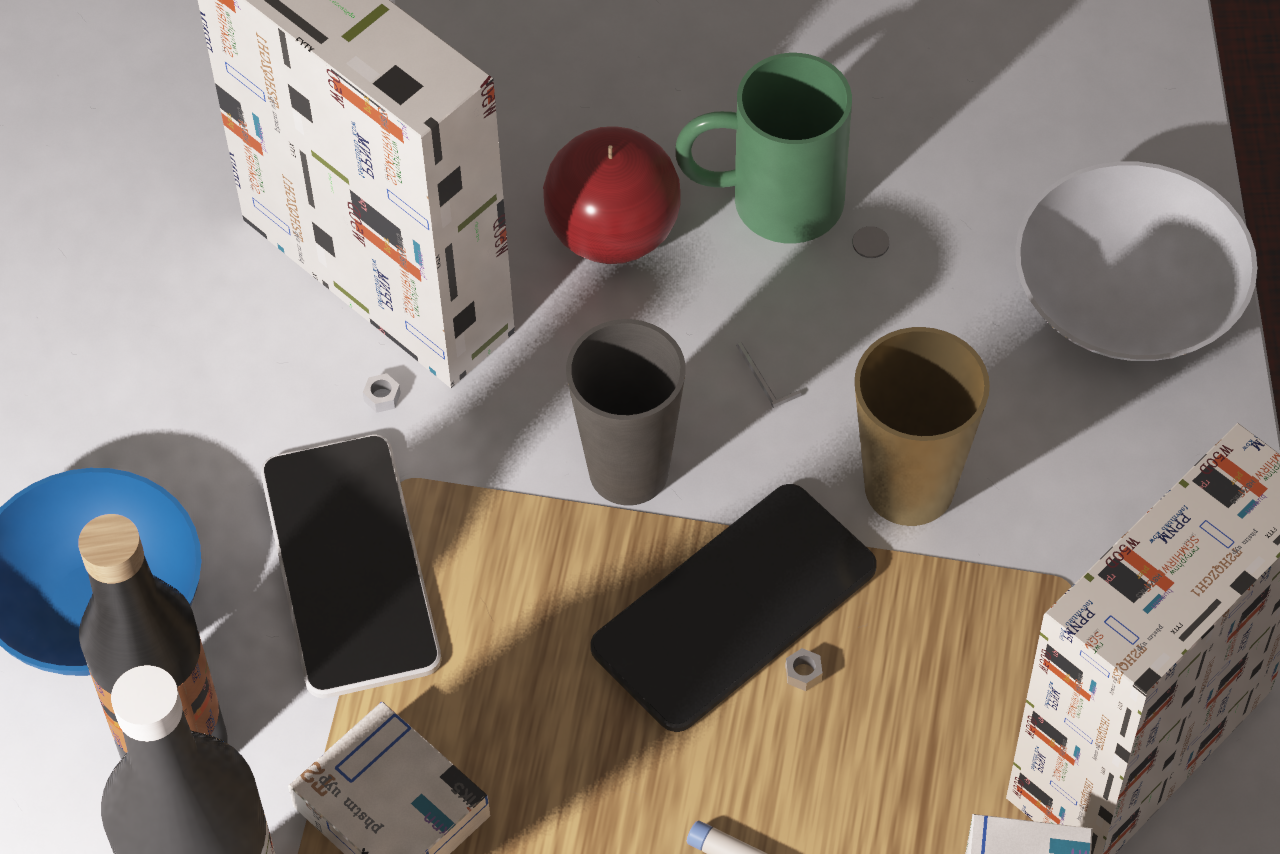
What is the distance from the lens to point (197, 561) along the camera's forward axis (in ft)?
5.744

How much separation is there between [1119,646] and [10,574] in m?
0.645

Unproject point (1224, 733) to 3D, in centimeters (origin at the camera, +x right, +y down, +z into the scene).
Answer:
(32.1, 16.8, 171.9)

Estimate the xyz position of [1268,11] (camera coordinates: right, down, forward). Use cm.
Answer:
(63.5, -42.0, 316.2)

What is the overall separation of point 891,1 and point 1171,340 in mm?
309

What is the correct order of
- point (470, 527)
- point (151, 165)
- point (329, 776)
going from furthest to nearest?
1. point (151, 165)
2. point (470, 527)
3. point (329, 776)

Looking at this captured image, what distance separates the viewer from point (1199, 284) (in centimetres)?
188.6

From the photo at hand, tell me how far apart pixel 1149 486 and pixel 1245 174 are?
1.302 metres

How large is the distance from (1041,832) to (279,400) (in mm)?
549

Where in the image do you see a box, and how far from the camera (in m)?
(388, 792), 1.690 m

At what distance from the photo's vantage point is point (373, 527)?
180.0 centimetres

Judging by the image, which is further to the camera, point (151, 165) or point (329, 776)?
point (151, 165)

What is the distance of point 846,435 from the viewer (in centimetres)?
184.0

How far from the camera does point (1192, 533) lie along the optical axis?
1.554 meters

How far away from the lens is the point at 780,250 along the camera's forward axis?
6.267 ft

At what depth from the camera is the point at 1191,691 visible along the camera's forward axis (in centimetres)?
158.3

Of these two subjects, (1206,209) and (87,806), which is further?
(1206,209)

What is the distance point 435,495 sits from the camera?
1821 millimetres
